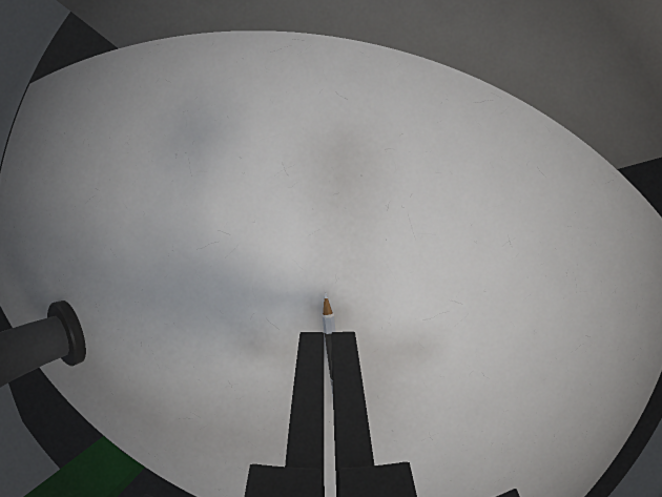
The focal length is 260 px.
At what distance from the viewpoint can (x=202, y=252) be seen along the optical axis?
0.196 meters

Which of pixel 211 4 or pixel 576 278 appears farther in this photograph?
pixel 211 4

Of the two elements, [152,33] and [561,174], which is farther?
[152,33]

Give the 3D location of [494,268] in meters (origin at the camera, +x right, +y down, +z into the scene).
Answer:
(0.131, 0.016, 0.180)

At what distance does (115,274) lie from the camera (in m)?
0.205

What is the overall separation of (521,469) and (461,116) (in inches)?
16.21

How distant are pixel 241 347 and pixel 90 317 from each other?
0.707 ft

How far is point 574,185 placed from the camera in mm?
171

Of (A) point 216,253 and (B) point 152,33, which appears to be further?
(B) point 152,33

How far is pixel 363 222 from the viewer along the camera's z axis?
187mm

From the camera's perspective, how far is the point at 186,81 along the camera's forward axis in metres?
0.195

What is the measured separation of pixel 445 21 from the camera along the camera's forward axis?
301mm

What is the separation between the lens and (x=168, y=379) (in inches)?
8.00

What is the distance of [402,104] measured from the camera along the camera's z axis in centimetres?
18.2

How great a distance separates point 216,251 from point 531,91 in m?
0.638

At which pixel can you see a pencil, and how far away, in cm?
(327, 330), 18.2 cm

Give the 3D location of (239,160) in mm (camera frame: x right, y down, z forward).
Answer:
(-74, -71, 193)

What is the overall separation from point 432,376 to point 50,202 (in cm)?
52.2
